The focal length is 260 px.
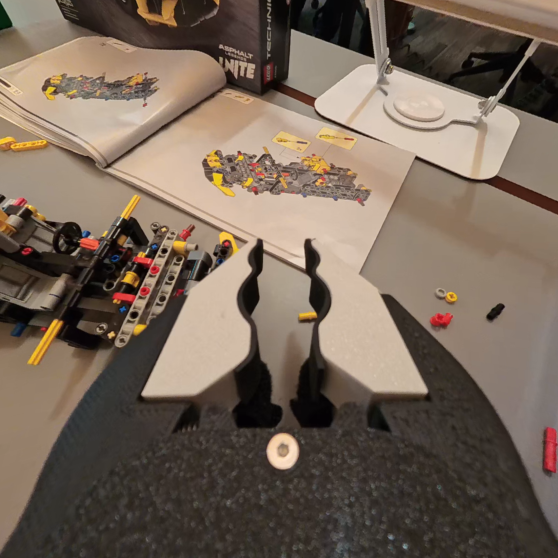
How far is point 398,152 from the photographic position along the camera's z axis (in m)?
0.283

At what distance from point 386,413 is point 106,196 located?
11.19 inches

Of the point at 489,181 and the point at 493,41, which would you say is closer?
the point at 489,181

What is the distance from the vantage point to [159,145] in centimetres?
27.8

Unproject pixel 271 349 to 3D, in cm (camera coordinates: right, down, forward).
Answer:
(-0.4, 4.8, 18.3)

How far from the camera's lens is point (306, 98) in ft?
1.104

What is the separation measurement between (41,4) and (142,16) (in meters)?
0.289

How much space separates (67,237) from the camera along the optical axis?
180mm

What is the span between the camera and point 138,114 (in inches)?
10.90

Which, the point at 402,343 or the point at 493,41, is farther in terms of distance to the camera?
the point at 493,41

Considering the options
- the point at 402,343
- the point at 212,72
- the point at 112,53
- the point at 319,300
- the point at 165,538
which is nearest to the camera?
the point at 165,538

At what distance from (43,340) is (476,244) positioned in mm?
317

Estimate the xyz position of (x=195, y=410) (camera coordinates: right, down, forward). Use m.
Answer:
(-0.020, 0.031, 0.065)

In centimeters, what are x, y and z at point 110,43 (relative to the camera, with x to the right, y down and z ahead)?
(-24.9, -35.0, 38.9)

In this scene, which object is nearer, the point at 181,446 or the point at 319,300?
the point at 181,446

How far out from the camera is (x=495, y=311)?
0.191 metres

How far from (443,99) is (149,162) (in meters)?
0.374

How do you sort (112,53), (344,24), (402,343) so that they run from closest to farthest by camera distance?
1. (402,343)
2. (112,53)
3. (344,24)

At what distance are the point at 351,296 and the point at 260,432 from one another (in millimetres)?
55

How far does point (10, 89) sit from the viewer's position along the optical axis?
321mm

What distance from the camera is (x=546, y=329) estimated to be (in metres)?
0.190

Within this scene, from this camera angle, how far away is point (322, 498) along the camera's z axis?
0.147 ft

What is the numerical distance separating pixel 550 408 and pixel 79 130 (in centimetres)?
44.8
